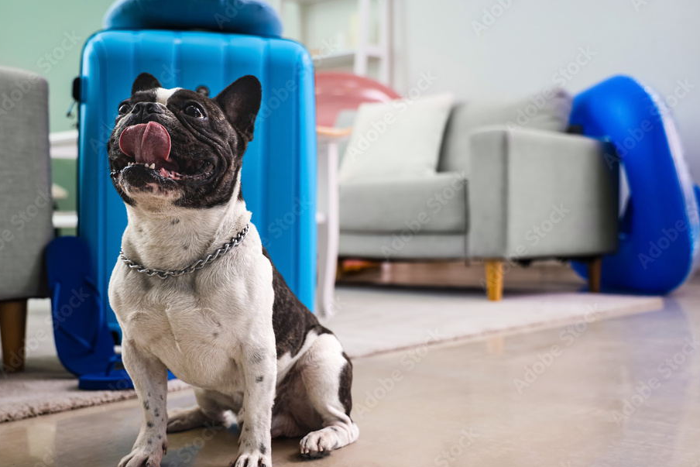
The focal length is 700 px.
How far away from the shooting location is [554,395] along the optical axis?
61.5 inches

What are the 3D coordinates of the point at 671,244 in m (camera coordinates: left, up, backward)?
(-1.56, -0.05, -3.41)

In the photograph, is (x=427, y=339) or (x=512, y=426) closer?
(x=512, y=426)

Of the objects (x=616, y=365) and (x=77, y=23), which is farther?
(x=77, y=23)

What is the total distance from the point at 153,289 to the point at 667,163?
298 centimetres

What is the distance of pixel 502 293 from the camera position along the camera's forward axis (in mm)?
3603

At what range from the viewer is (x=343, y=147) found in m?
4.66

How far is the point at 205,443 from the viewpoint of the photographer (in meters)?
1.21

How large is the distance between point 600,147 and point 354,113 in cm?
180

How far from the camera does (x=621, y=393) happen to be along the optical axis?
5.16ft

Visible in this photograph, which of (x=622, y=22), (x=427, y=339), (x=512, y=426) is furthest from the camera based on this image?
(x=622, y=22)

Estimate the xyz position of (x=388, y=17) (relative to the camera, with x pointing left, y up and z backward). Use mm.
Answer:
(-316, 1783, -5774)

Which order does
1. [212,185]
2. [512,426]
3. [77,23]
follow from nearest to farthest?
1. [212,185]
2. [512,426]
3. [77,23]

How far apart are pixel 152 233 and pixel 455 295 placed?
2.74 meters

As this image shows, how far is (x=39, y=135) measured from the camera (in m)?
1.76

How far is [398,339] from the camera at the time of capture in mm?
2227

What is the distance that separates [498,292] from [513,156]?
647 millimetres

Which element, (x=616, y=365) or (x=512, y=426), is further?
(x=616, y=365)

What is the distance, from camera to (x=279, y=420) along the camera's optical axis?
122 cm

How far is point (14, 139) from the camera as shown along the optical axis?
1.71 metres

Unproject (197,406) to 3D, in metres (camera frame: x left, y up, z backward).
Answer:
(0.30, -0.33, -1.34)

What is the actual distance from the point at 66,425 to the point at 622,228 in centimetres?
323

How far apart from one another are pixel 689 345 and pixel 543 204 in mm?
1366
